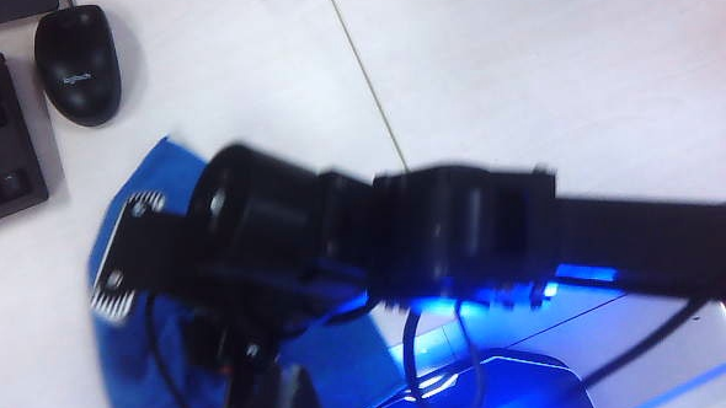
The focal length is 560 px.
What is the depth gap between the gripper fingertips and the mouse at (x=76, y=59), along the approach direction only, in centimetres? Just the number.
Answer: 36.4
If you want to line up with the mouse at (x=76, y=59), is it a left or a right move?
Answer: left
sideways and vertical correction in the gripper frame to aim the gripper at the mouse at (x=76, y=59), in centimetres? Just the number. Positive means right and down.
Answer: -20.8, 7.5
